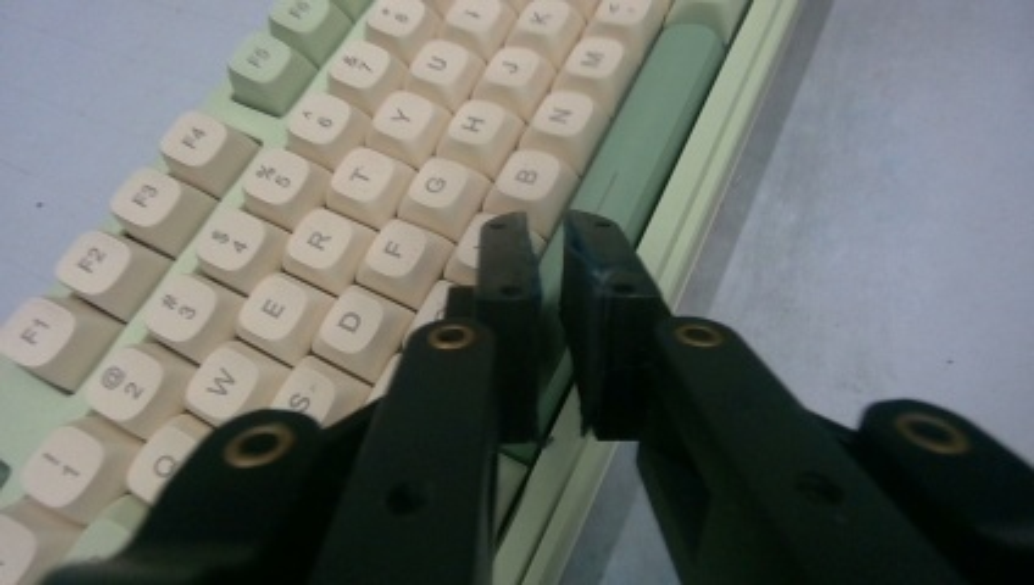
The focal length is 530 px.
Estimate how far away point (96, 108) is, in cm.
20.8
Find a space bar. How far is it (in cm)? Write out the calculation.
Location: (640, 149)
Edge pixels: (623, 110), (684, 141)
Size in the image = sqrt((684 - 623)**2 + (141 - 110)**2) = 68 px
True size ~ 1.6 cm
Depth = focal length * true size / size in the image = 530 * 1.6 / 68 = 12.5 cm
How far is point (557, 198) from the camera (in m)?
0.12
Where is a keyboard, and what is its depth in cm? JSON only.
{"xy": [408, 118], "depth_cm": 13.3}
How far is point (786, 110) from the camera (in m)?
0.15
